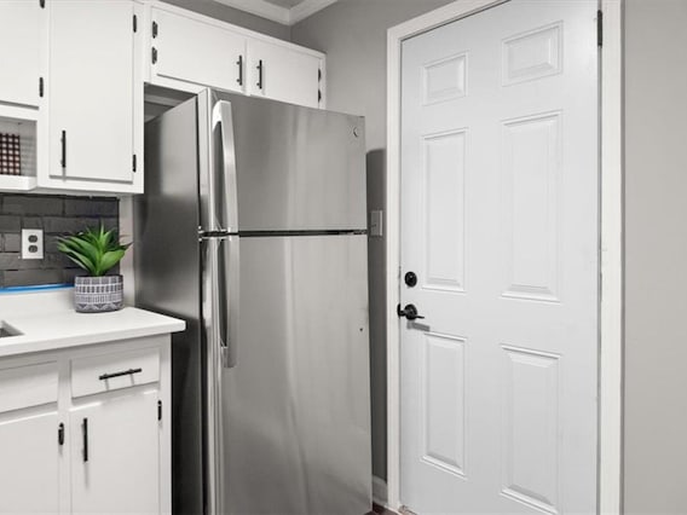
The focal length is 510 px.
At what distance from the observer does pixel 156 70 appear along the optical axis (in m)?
2.04

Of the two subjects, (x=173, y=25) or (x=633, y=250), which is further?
(x=173, y=25)

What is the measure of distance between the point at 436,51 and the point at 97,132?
54.1 inches

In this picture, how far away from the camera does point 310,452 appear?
6.69ft

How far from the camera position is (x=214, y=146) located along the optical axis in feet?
5.77

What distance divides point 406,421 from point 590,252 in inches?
43.0

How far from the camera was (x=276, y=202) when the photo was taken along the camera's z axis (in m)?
1.91

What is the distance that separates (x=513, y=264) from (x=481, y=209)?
0.24 metres

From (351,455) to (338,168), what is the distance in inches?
47.5

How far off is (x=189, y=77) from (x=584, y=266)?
170 centimetres

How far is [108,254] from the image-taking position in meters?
2.04

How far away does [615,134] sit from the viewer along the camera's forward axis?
160cm

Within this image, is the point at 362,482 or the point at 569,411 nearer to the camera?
the point at 569,411

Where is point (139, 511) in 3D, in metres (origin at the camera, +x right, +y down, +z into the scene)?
(-0.70, 0.88, 1.74)

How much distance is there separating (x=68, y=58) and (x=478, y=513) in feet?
7.56

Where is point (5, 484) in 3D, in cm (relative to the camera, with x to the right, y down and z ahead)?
(-99, 66, 146)

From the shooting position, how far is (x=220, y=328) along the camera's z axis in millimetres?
1786

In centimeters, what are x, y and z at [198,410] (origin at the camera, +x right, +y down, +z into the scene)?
(-53, 56, 185)

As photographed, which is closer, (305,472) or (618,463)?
(618,463)

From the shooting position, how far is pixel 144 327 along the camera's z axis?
5.61 ft

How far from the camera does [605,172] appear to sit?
1630mm
